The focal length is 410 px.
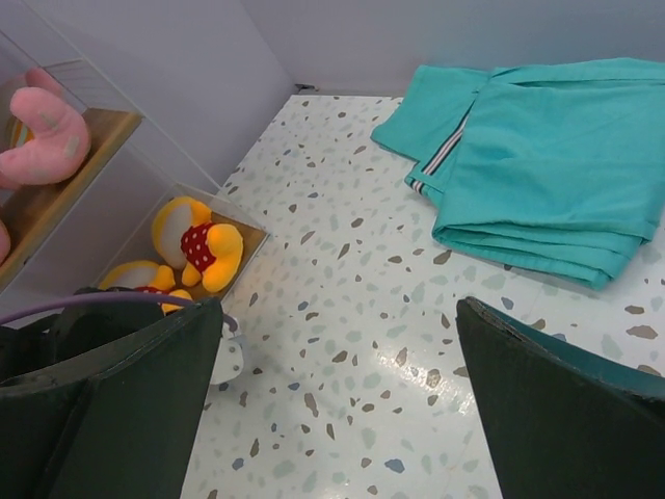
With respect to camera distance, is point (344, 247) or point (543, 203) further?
point (344, 247)

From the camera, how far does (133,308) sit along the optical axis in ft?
1.094

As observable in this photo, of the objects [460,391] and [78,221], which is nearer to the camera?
[460,391]

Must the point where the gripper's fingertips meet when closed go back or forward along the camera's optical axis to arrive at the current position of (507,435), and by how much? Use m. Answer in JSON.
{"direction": "back", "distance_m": 0.045}

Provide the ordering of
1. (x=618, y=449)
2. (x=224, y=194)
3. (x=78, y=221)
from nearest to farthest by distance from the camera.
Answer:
(x=618, y=449) → (x=78, y=221) → (x=224, y=194)

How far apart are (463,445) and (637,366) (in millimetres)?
158

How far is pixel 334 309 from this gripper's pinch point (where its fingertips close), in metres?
0.359

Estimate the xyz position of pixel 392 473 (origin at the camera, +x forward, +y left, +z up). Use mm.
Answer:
(375, -48, -201)

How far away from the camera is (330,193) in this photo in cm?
62.0

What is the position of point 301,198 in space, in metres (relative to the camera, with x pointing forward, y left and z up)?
(0.647, 0.061, 0.091)

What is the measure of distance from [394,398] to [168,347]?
344mm

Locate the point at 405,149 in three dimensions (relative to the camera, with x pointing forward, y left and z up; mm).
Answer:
(583, -93, 152)

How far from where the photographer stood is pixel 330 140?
27.19 inches

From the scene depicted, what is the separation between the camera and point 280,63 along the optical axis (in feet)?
2.719

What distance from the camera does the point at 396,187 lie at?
56.2cm

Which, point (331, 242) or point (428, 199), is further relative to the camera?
point (331, 242)

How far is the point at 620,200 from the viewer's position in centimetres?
36.5

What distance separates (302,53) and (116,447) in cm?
80.2

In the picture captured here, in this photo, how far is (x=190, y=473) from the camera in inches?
18.81

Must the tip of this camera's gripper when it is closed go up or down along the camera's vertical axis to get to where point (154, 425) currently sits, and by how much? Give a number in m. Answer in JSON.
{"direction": "down", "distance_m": 0.023}

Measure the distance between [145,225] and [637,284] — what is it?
0.698m

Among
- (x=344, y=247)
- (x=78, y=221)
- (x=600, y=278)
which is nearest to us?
(x=600, y=278)

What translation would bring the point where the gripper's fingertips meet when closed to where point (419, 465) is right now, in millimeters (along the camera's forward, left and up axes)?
(219, -73, -172)

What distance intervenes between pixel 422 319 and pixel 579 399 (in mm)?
375

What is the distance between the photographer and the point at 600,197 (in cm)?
37.7

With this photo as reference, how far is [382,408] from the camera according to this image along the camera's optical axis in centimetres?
41.2

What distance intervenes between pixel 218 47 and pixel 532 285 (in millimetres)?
666
